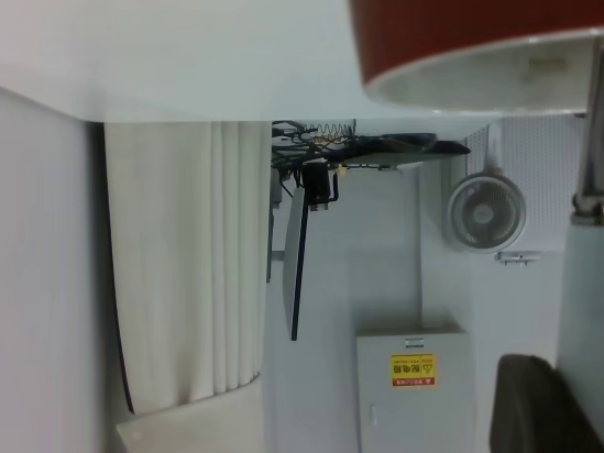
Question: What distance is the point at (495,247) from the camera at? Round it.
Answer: 9 feet

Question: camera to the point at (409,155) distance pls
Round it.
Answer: 6 feet

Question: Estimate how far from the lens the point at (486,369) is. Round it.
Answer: 10 feet

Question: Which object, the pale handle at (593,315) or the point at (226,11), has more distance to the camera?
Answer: the point at (226,11)

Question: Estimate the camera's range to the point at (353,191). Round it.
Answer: 10 feet

